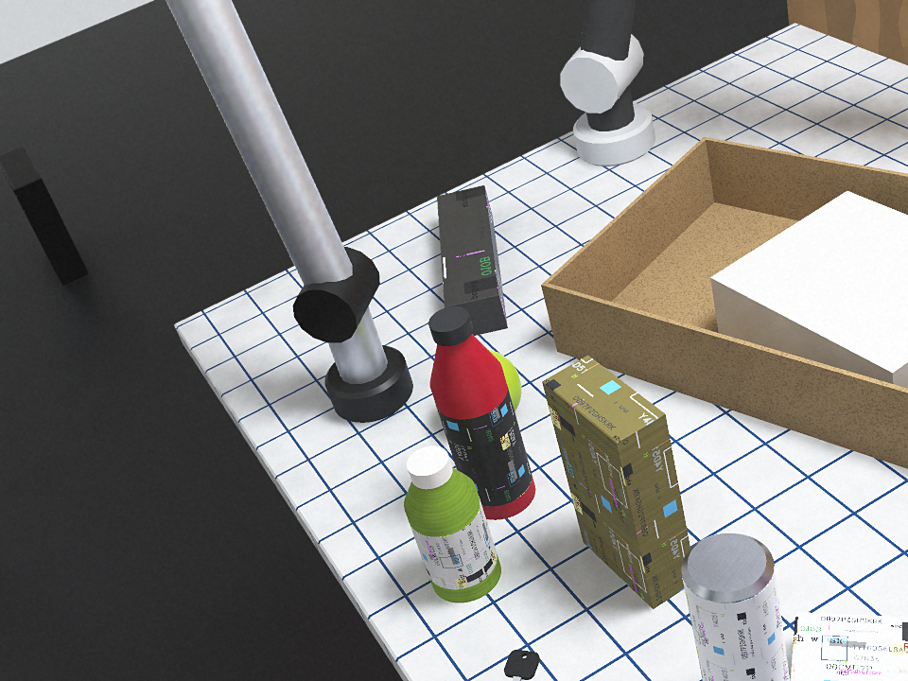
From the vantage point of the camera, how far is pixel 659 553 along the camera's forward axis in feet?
2.87

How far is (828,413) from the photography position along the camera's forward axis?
0.97m

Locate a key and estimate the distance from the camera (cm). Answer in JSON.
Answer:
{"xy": [521, 665], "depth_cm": 88.3}

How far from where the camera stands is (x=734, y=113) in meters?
1.42

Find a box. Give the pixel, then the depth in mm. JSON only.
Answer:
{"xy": [471, 258], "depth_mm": 1235}

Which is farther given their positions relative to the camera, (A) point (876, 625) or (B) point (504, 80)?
(B) point (504, 80)

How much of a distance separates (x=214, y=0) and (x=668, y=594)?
53.5 centimetres

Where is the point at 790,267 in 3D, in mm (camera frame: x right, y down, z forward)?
(279, -61, 1064)

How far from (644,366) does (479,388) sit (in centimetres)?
20.8

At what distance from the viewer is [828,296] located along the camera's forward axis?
102.2 centimetres

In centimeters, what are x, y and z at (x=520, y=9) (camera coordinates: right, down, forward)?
(21.8, -108.0, 419.1)

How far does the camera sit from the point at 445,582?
93.4cm

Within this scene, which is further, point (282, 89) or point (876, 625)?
point (282, 89)

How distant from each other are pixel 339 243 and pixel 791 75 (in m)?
0.65

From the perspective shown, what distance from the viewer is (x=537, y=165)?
56.27 inches

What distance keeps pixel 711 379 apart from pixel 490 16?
3.36 metres

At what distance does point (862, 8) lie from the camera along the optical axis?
4.694 feet

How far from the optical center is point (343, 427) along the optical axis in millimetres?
1142

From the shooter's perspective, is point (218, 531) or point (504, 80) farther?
point (504, 80)
